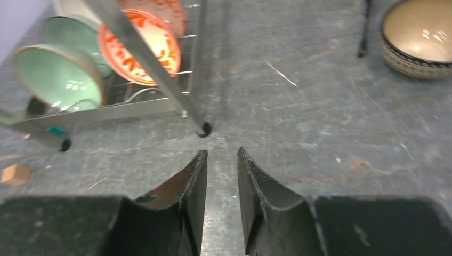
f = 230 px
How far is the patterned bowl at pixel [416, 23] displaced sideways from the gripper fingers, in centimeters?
right 23.3 cm

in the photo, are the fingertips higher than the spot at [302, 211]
yes

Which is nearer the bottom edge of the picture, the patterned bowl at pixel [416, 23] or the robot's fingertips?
the robot's fingertips

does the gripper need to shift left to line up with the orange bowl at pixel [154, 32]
yes

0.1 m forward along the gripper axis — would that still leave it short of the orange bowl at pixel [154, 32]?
yes

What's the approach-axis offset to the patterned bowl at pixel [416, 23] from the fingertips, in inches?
7.5 in

